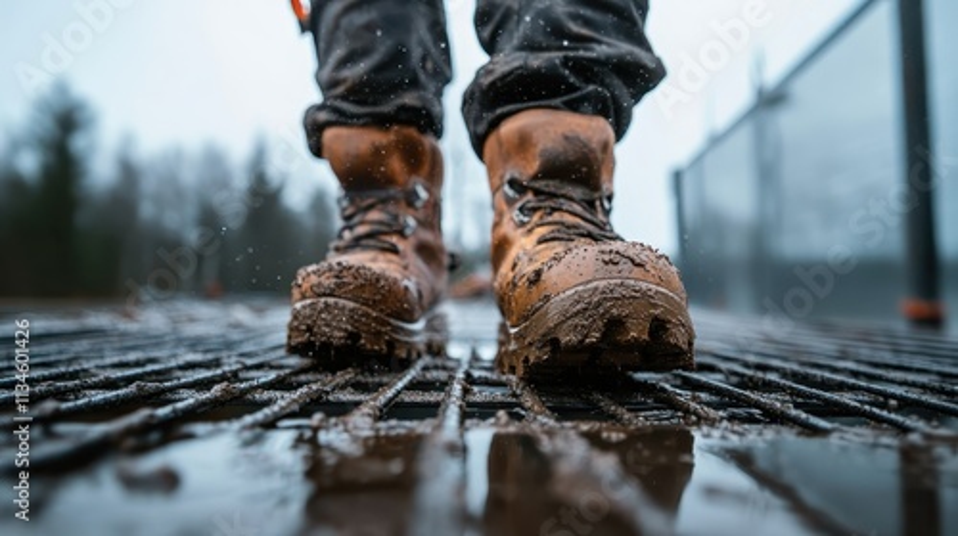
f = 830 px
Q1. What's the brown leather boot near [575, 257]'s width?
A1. 9.7 cm

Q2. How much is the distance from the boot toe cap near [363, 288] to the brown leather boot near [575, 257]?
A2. 16.5 cm

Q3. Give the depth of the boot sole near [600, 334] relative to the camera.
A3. 47.1 cm

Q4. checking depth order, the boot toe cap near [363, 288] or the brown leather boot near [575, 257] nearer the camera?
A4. the brown leather boot

